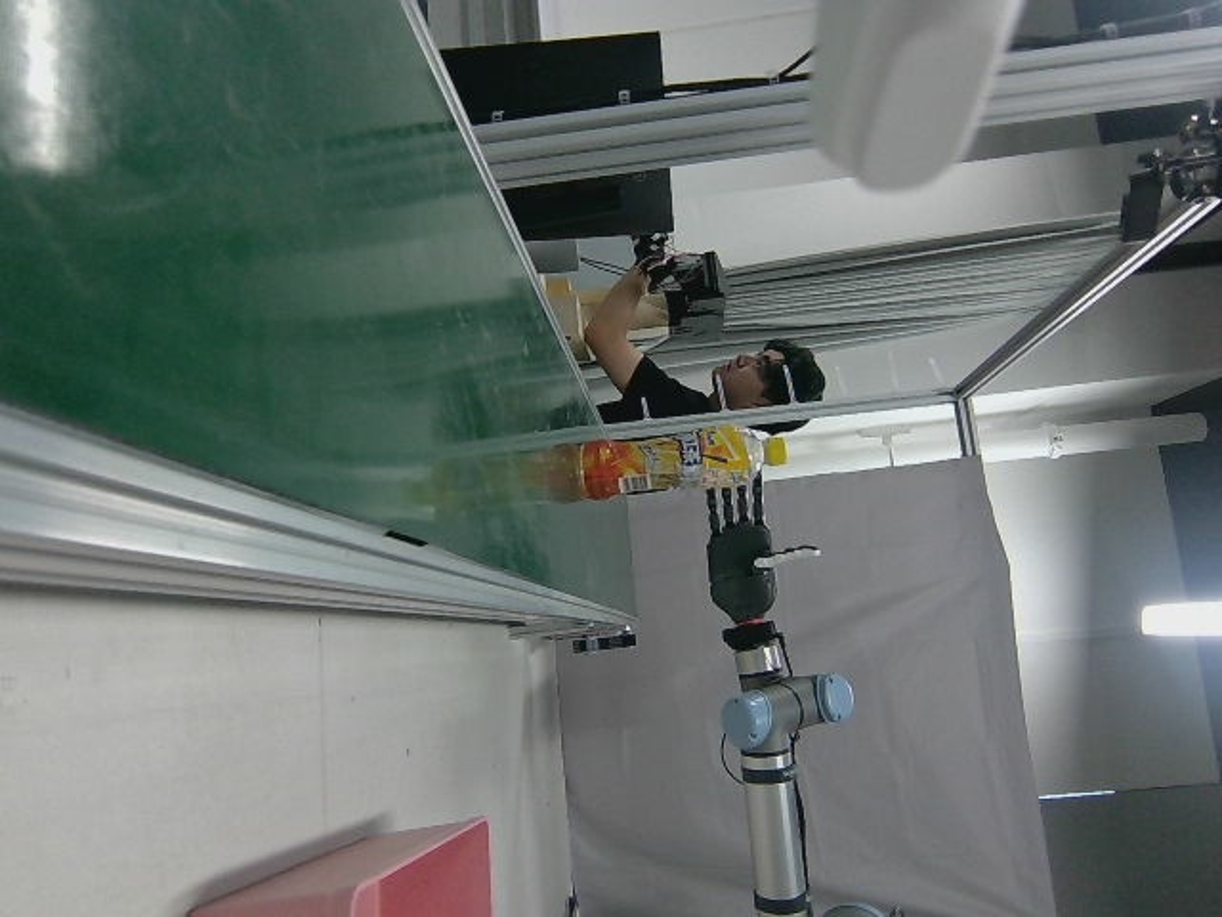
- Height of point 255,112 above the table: 0.0 cm
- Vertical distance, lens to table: 10.3 cm
